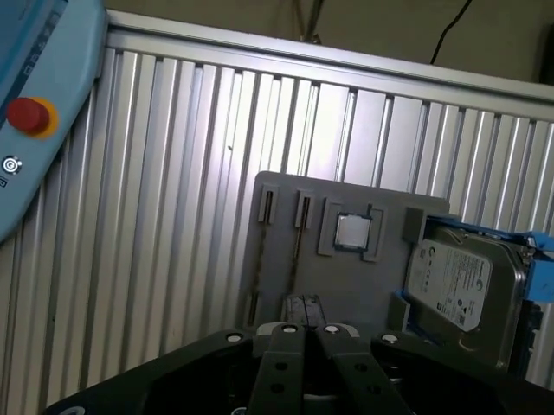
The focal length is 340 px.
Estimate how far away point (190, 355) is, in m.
0.099
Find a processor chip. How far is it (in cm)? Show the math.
Location: (351, 233)
Edge pixels: (349, 249), (355, 214)
Size in the image = √((355 − 349)² + (249 − 214)²) = 36 px
Real size ≈ 3.6 cm
Distance from the camera = focal length × real size ÷ size in the image = 340 × 3.6 ÷ 36 = 34.0 cm
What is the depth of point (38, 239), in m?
0.353
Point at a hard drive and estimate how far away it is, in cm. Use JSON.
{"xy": [464, 290], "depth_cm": 26.3}
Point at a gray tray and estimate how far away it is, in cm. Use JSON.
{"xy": [346, 285], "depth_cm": 36.0}
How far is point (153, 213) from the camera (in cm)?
35.4
